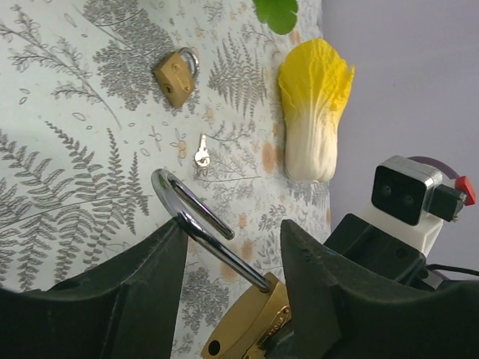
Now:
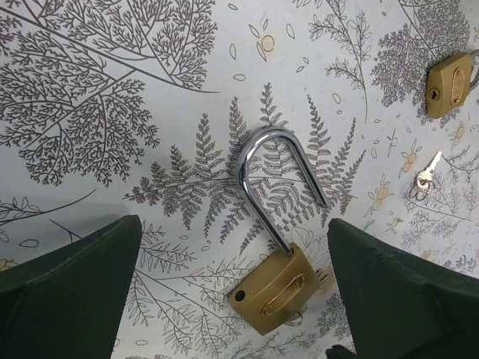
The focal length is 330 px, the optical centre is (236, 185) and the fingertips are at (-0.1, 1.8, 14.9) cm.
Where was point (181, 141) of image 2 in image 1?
out of view
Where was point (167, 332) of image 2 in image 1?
out of view
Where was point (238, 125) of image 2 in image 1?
out of view
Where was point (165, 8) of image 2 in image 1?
out of view
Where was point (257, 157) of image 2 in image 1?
[21, 196]
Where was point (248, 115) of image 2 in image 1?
out of view
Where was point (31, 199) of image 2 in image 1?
out of view
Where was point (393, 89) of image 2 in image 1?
[130, 94]
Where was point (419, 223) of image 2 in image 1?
[221, 195]
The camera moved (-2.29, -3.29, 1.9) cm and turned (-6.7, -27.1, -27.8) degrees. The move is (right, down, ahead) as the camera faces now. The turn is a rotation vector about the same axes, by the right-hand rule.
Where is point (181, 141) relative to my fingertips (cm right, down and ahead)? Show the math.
Match in image 1: out of view, so can't triangulate
Depth ~ 15.6 cm
Right of the camera = (x - centre x) * depth / focal length = (181 - 236) * 15.6 / 330 = -2.6 cm
Down from the camera = (y - centre y) * depth / focal length = (141 - 185) * 15.6 / 330 = -2.1 cm
From the fingertips = (right, down, depth) - fingertips = (-2.6, -2.1, 15.6) - (-0.1, 1.8, 14.9) = (-2.5, -3.9, 0.7) cm
Would closing now pinch that exact spot? no
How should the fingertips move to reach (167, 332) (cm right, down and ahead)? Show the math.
Match in image 1: out of view, so can't triangulate
Depth ~ 19.9 cm
Right of the camera = (x - centre x) * depth / focal length = (167 - 236) * 19.9 / 330 = -4.2 cm
Down from the camera = (y - centre y) * depth / focal length = (332 - 185) * 19.9 / 330 = 8.9 cm
From the fingertips = (right, down, depth) - fingertips = (-4.2, 8.9, 19.9) - (-0.1, 1.8, 14.9) = (-4.1, 7.1, 5.0) cm
Would closing now pinch that exact spot? no
